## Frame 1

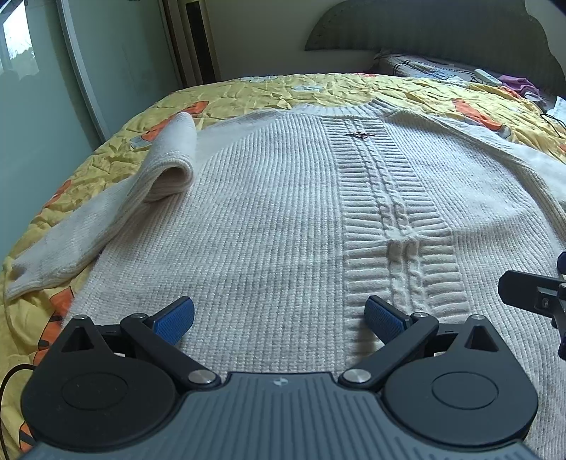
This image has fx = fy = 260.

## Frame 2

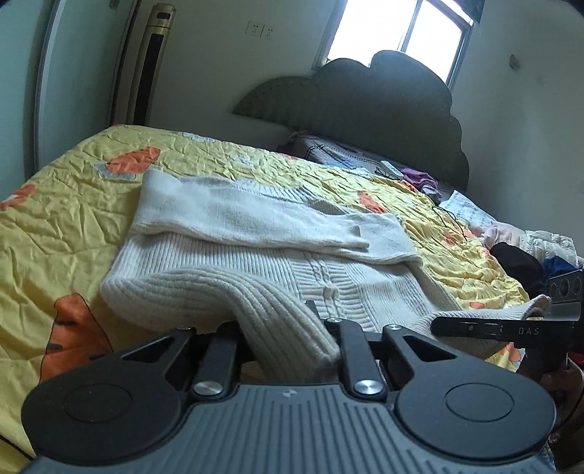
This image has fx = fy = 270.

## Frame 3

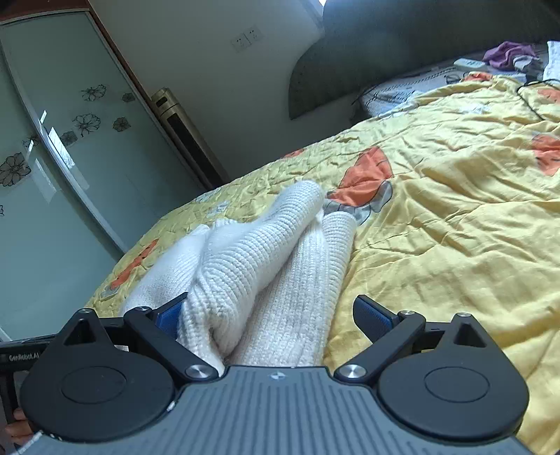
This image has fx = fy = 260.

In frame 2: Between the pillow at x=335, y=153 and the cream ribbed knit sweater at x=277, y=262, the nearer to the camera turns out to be the cream ribbed knit sweater.
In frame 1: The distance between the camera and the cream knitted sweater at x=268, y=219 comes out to 21.6 centimeters.
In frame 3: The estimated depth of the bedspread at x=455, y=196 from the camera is 20.9 centimeters.
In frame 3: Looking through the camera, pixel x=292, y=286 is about 15.3 centimeters away.
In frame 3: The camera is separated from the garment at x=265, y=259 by 14.5 centimeters.
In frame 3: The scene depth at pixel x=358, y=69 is 113.7 centimeters.
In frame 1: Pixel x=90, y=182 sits 32.6 centimeters from the camera.
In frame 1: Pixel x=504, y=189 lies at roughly 21.5 centimeters from the camera.
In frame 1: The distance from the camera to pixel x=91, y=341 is 6.8 centimeters.
